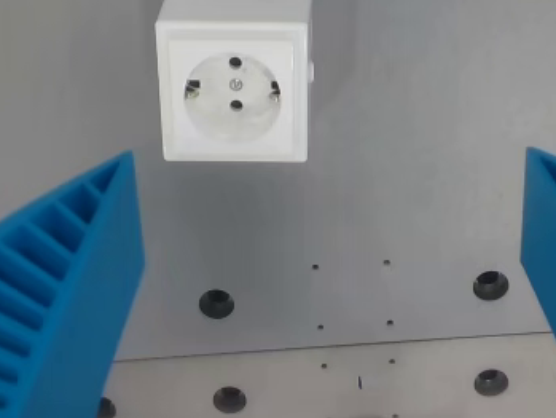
How far off is the white socket box located at x=234, y=77 from whoever took this picture, in mm? Use a full sentence.
Answer:
From where the picture was taken, the white socket box located at x=234, y=77 is about 406 mm away.
What's the camera depth reading for the surface at x=144, y=55, in mm? Use a full sentence.
Answer:
The distance between the lens and the surface at x=144, y=55 is 441 mm.
If you measured straight from the surface at x=397, y=72 to the white socket box located at x=234, y=77 with a ruler, what would you get, in mm? Use a full sentence.
Answer:
The direct distance between the surface at x=397, y=72 and the white socket box located at x=234, y=77 works out to 81 mm.
does the camera sit more than 700 mm from the surface at x=518, y=64
(yes/no)
Answer:
no
Say the depth of the surface at x=489, y=318. (Unit: mm) Use a full sentence.
Answer:
From the viewpoint of this photo, the surface at x=489, y=318 is 499 mm away.
Estimate the distance that separates the surface at x=268, y=334 and the surface at x=290, y=74. (Unit: mm) Use a full sentence.
Answer:
The Euclidean distance from the surface at x=268, y=334 to the surface at x=290, y=74 measures 171 mm.
What depth does the camera see the surface at x=268, y=334 at, in mm? Use a full sentence.
Answer:
The estimated depth of the surface at x=268, y=334 from the camera is 509 mm.
Estimate how far from the lens the surface at x=440, y=66 is. (Unit: mm) Use a full sentence.
Answer:
The distance from the camera to the surface at x=440, y=66 is 438 mm.
